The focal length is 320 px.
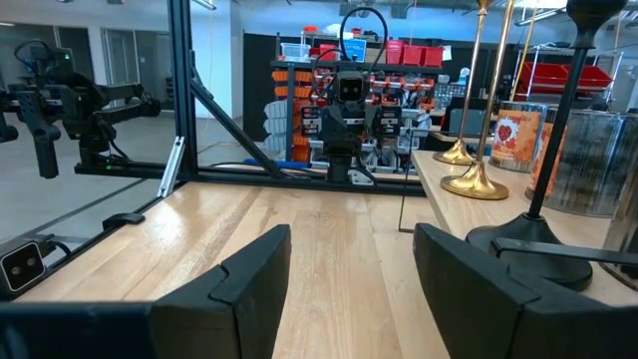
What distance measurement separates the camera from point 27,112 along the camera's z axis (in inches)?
24.47

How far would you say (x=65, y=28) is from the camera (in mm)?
4756

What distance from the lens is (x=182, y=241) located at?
0.502m

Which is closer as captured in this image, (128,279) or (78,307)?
(78,307)

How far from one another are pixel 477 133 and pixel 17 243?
2393mm

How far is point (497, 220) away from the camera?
26.0 centimetres

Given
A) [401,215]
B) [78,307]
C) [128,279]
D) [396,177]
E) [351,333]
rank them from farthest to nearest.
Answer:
[396,177] → [401,215] → [128,279] → [351,333] → [78,307]

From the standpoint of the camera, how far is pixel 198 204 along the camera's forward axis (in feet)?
2.128

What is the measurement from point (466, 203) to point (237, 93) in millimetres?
5371

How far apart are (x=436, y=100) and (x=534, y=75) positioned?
1.809 m

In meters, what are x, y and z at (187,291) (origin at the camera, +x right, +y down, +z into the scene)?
(-0.026, 0.021, 0.062)

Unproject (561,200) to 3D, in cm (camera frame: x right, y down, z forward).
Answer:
(22.1, 1.7, 29.4)

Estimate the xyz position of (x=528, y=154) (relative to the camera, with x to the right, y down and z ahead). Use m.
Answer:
(0.271, -0.037, 0.418)

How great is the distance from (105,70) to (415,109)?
16.053ft

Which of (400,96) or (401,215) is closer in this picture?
(401,215)

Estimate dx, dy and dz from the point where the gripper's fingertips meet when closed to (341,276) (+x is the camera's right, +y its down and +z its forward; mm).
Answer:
(17, 108, 326)

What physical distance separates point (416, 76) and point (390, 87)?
0.203 meters

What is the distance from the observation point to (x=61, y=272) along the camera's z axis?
0.407m

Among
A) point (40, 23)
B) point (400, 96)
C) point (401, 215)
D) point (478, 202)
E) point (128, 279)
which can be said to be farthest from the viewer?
point (40, 23)

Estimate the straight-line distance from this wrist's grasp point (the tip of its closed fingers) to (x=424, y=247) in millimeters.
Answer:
24

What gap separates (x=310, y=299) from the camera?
1.259 feet

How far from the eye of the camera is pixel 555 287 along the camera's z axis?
0.064 metres

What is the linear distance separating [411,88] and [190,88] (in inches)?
74.83

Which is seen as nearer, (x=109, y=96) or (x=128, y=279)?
(x=128, y=279)

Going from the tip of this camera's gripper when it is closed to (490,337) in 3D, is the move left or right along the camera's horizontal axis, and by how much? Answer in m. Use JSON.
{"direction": "right", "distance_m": 0.025}

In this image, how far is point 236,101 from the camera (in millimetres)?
5275

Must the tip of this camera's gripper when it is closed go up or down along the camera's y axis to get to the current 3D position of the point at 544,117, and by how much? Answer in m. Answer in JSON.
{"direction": "up", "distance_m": 0.100}
